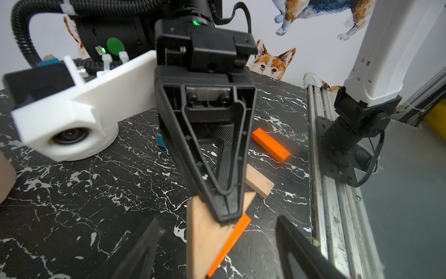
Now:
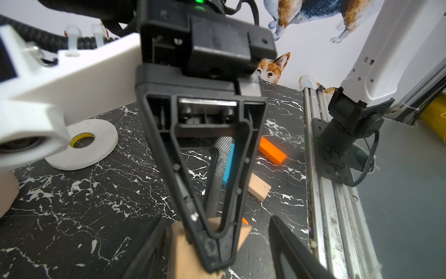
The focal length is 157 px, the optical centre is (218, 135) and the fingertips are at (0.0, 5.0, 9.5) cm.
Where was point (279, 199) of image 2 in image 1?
[282, 197]
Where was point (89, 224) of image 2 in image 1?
[88, 216]
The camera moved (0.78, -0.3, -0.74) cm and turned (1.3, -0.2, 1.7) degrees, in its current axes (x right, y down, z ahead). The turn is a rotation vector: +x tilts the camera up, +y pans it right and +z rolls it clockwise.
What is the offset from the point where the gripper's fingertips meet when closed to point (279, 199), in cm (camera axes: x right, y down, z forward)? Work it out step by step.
Match in image 1: (282, 197)
Lens distortion: small
Without the rotation = (282, 197) rotated by (-1.3, 0.2, -1.7) degrees = (285, 199)
Parallax in x = 285 - 279 = 6 px, too small to triangulate
Depth ≈ 29.1 cm
Right of the camera ≈ 11.4 cm
Down from the camera ≈ 11.2 cm
From the fingertips = (right, down, depth) - fingertips = (11.4, 11.2, 29.1) - (0.0, 5.0, 9.5) = (11.4, 6.2, 19.6) cm
Between the fingers? no
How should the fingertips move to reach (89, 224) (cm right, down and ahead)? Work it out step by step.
Match in image 1: (88, 216)
Lens distortion: small
Without the rotation = (88, 216) rotated by (-1.3, 0.2, -1.7) degrees = (90, 224)
Parallax in x = 90 - 89 = 1 px, too small to triangulate
Depth ≈ 22.8 cm
Right of the camera ≈ -18.8 cm
Down from the camera ≈ 12.2 cm
From the fingertips = (right, down, depth) - fingertips = (-18.8, 12.2, 22.8) - (0.0, 5.0, 9.5) = (-18.8, 7.2, 13.3) cm
Between the fingers? no
